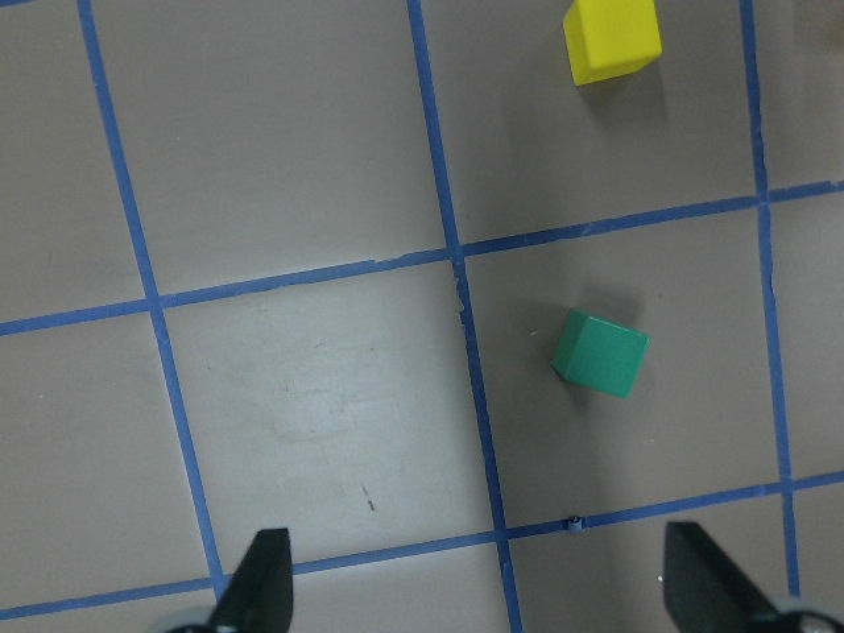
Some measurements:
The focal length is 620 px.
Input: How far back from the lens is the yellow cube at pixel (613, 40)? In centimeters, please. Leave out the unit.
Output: 41.3
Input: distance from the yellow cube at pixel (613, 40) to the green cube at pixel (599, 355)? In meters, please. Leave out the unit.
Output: 0.216
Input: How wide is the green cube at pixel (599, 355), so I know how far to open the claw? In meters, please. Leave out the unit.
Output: 0.063
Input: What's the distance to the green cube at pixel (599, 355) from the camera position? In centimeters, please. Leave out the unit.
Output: 44.6
